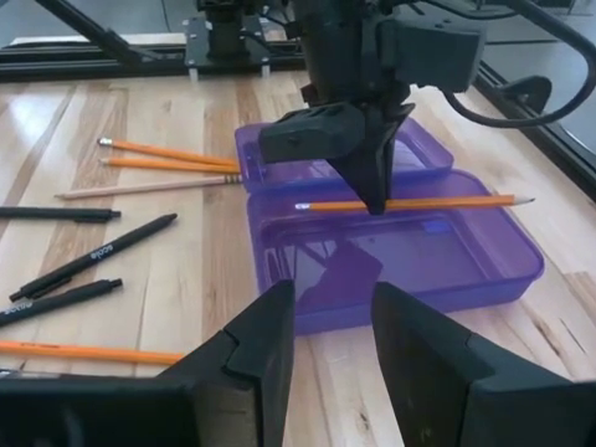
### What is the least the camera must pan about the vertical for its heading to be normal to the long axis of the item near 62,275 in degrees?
Roughly 26 deg.

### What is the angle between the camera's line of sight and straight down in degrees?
Roughly 46 deg.

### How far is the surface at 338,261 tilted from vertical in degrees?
Roughly 90 deg.

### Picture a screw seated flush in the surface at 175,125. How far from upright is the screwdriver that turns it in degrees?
Roughly 0 deg.

